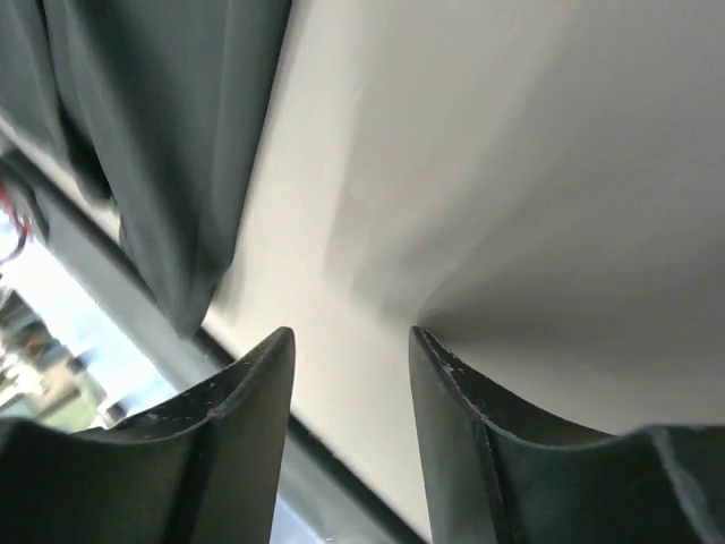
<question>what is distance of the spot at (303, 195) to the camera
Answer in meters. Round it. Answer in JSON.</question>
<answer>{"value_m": 0.15}</answer>
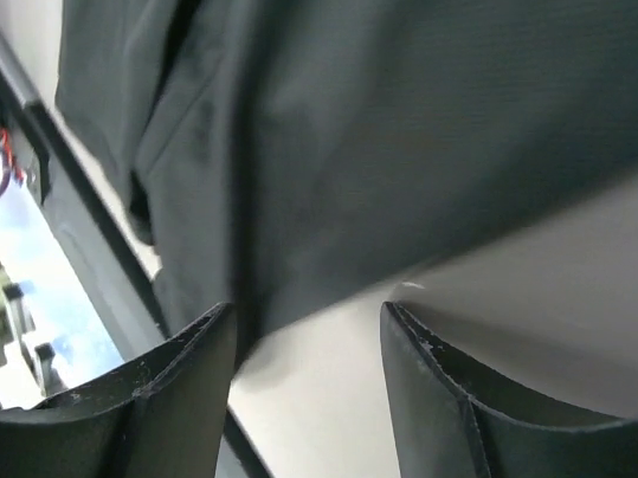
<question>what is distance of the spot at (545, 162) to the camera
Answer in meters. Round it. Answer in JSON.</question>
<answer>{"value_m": 0.10}</answer>
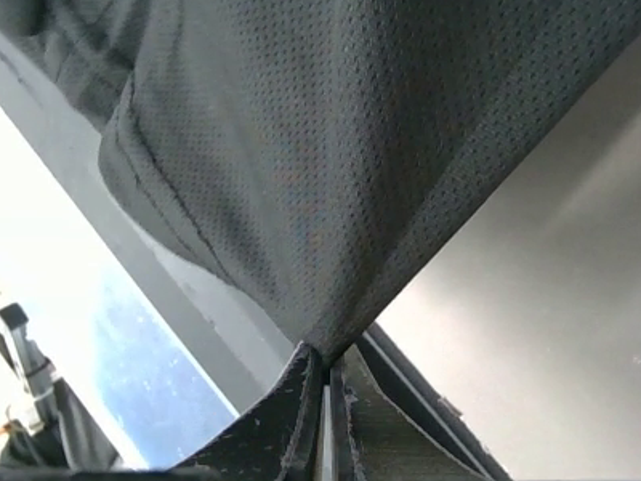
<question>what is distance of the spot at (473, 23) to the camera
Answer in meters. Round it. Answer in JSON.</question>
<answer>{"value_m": 0.10}</answer>
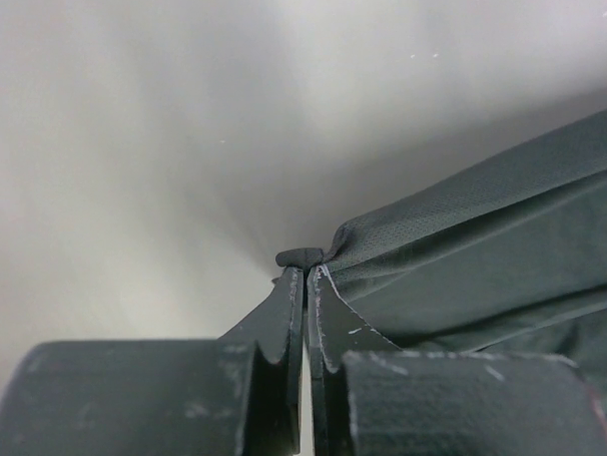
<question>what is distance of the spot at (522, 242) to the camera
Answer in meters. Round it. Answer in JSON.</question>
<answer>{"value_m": 0.27}</answer>
